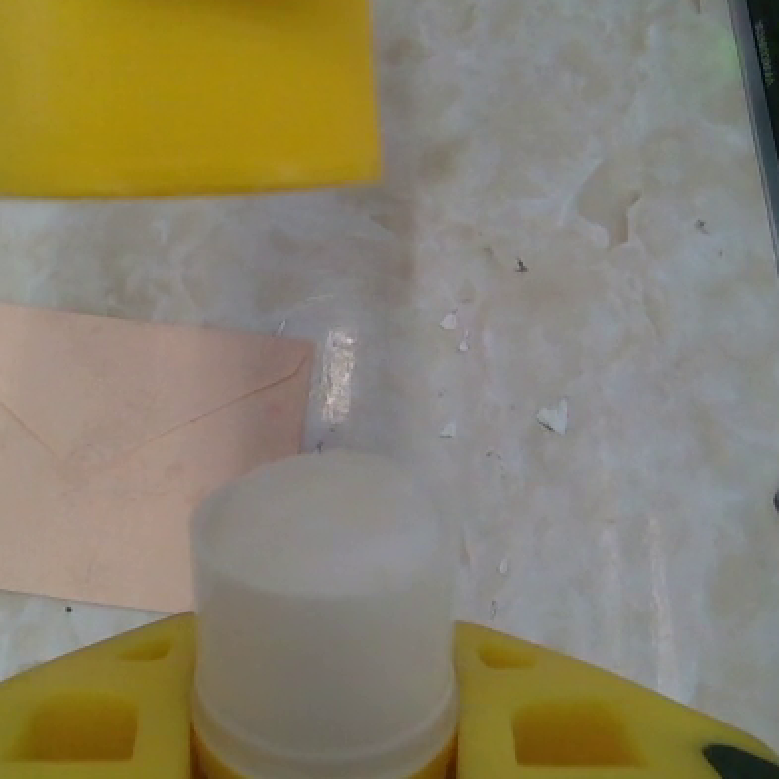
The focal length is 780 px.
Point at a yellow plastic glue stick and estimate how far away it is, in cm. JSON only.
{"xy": [322, 554], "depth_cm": 6.2}
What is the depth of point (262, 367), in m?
0.312
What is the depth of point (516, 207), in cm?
34.8
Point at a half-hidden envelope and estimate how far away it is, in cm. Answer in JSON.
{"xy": [52, 445], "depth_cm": 29.5}
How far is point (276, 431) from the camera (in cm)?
30.1
